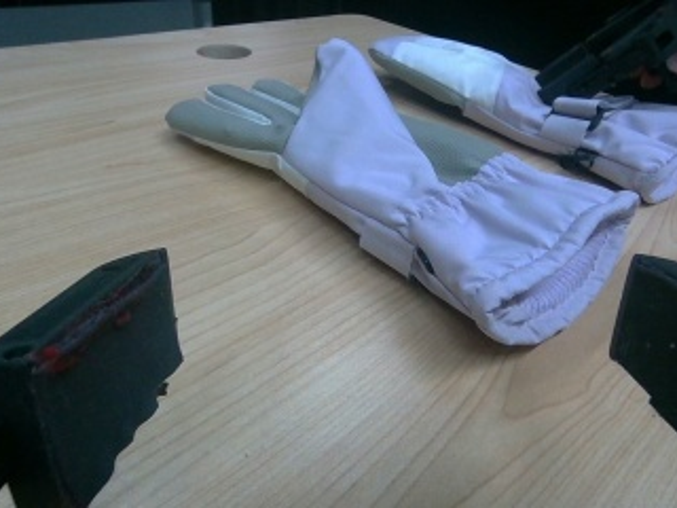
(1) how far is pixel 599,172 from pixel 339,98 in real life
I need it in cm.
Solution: approx. 17.3 centimetres
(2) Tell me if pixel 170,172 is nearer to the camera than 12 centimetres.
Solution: no
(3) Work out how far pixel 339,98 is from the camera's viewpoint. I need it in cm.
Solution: approx. 22.5 centimetres
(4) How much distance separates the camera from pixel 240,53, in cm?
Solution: approx. 43.6 centimetres
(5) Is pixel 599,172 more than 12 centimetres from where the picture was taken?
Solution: yes
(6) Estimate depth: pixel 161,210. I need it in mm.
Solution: approx. 222 millimetres
